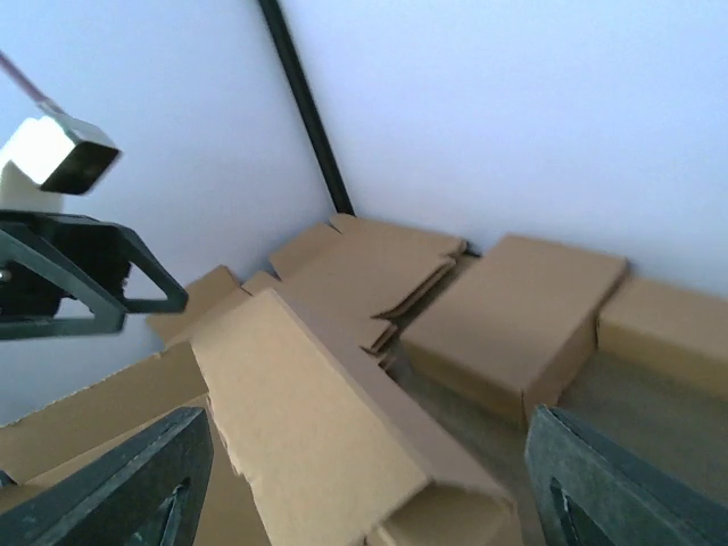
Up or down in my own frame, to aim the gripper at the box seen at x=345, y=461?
Down.
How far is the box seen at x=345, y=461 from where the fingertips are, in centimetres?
About 8.9cm.
